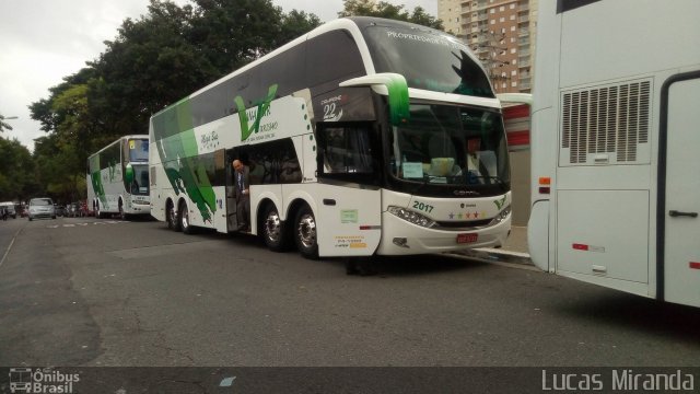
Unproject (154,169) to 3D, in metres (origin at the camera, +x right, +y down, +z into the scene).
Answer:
(-6.79, -0.97, 18.38)

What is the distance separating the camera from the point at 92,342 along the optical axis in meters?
5.19

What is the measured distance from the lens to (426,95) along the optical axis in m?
7.70

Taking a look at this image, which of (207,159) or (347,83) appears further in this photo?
(207,159)

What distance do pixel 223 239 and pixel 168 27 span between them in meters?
16.2

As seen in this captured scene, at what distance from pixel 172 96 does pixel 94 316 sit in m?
21.6

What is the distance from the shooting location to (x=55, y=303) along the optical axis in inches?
277

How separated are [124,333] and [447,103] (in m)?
5.28

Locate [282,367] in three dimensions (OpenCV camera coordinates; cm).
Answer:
(-54, 138, 427)

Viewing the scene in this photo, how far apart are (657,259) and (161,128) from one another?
631 inches

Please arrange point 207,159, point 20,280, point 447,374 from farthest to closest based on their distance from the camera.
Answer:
1. point 207,159
2. point 20,280
3. point 447,374

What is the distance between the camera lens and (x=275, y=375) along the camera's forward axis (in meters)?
4.09

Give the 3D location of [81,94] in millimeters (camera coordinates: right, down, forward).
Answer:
(-20593, -7843, 40500)

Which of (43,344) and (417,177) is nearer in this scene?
(43,344)

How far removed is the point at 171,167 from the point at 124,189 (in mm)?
11213

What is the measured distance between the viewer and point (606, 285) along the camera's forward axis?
4.82 m

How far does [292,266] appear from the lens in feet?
30.0

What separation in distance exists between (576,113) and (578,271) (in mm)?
1516

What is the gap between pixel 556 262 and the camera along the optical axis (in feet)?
17.3

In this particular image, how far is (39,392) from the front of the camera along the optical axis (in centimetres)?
398

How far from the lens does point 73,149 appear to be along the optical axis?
44.7m

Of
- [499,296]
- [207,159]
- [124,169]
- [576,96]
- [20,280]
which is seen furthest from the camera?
[124,169]

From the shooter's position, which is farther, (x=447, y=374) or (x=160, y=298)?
(x=160, y=298)
